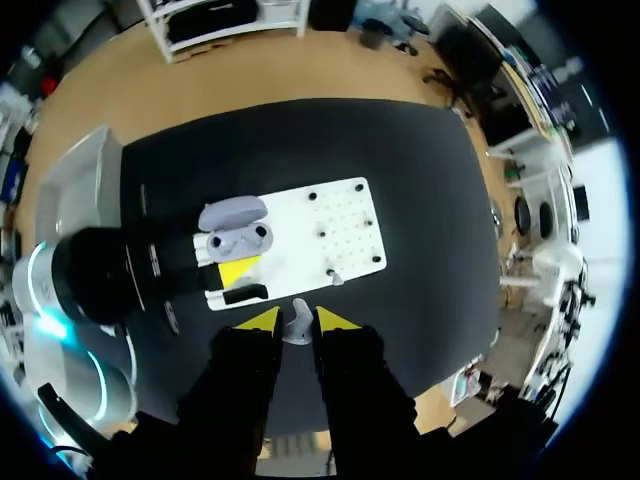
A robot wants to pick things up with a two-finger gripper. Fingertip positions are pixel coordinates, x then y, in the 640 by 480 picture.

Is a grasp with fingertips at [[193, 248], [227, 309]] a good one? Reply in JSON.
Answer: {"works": true}

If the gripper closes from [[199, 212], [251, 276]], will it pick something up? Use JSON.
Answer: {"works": true}

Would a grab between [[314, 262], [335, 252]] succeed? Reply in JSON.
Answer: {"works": false, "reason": "misses"}

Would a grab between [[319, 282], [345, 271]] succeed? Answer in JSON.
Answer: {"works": true}

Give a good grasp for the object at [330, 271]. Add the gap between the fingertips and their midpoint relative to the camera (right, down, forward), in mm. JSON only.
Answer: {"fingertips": [[321, 280], [342, 271]], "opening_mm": 35, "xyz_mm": [39, 64, 316]}

